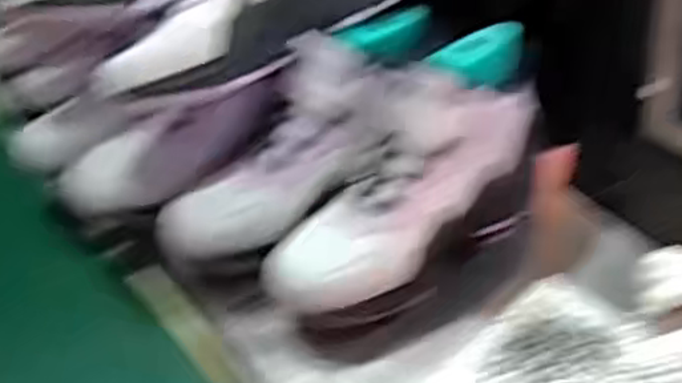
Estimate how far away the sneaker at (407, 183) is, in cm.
62.6
